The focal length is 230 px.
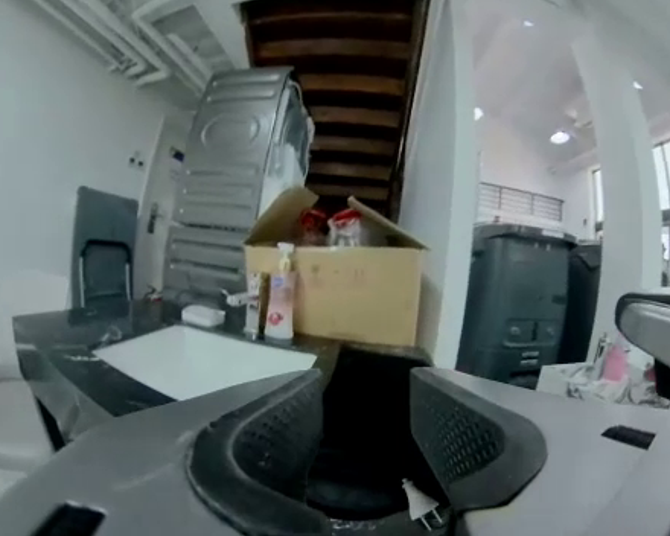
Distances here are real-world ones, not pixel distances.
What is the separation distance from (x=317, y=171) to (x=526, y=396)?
2459mm

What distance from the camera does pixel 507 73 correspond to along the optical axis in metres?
1.555

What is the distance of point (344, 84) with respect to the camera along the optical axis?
59.10 inches

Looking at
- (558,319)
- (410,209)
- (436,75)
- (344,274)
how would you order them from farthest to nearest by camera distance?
1. (410,209)
2. (436,75)
3. (558,319)
4. (344,274)

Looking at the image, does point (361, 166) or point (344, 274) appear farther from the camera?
point (361, 166)

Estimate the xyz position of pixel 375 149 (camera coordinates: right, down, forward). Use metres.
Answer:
(0.358, -1.100, 1.965)

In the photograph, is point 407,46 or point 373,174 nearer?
point 407,46

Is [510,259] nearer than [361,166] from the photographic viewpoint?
Yes

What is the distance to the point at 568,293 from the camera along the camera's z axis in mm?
851

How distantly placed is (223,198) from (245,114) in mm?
419

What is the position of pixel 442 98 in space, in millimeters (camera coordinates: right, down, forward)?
(563, -930, 989)

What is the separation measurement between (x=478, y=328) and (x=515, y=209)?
13.013ft

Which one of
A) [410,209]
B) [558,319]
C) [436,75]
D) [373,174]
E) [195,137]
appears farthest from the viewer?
[373,174]

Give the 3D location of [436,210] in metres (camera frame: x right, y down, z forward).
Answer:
(0.486, -0.276, 1.024)

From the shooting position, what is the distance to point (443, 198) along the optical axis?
912 mm

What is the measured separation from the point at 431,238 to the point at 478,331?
1.654 feet

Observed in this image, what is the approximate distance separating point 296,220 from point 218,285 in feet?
1.500

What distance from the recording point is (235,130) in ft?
3.160

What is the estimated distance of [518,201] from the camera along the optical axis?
11.353 ft

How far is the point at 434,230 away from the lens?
1019 mm

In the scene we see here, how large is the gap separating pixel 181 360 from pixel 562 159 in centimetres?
508.4

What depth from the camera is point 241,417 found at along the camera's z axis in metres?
0.068

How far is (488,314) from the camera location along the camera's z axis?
0.889 metres
